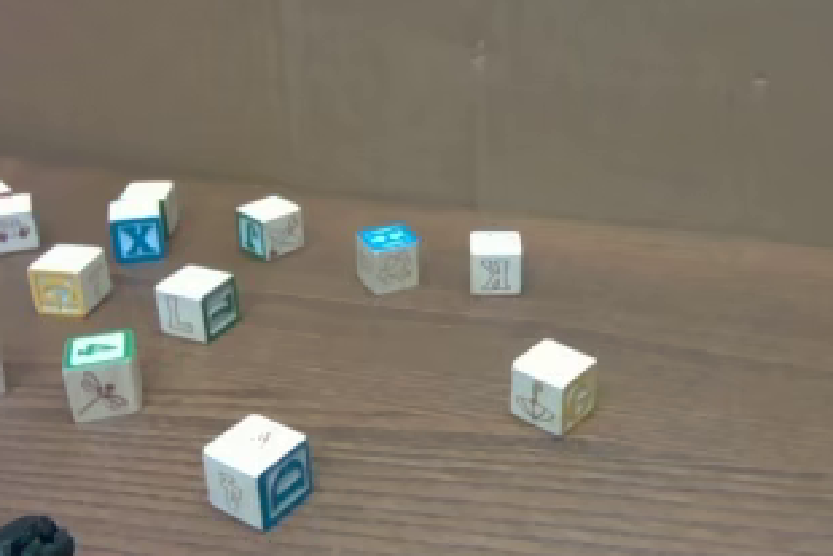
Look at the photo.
How far is the white cube @ <549, 372> from the block @ <256, 457>? Tell me briefly. Answer: I get 135 millimeters.
Find the true width of the block @ <256, 457>. Tell me briefly. Answer: Around 44 millimeters across.
How wide do my fingers need to spread to hold the white cube @ <549, 372>? Tell me briefly. Answer: I'd put it at 39 millimeters.
The block @ <256, 457> or the pale cube @ <100, 369>, which one's closer? Tell me briefly. Answer: Closer: the block
